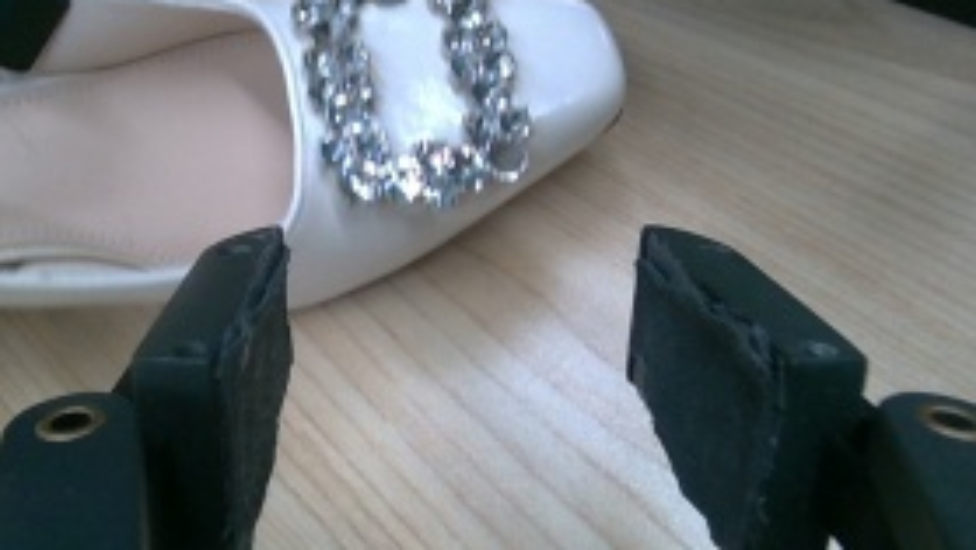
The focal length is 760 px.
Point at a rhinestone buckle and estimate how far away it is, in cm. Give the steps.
Position in the image: (432, 173)
Opposite edges: (313, 108), (509, 55)
Size in pixels = sqrt((509 - 313)**2 + (108 - 55)**2) = 203 px
True size ~ 4.1 cm
Distance = focal length * true size / size in pixels = 760 * 4.1 / 203 = 15.3 cm
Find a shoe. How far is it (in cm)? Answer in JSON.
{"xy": [215, 113], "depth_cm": 18.9}
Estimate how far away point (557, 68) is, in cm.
16.6
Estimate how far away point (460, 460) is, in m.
0.158
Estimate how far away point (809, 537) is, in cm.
7.4
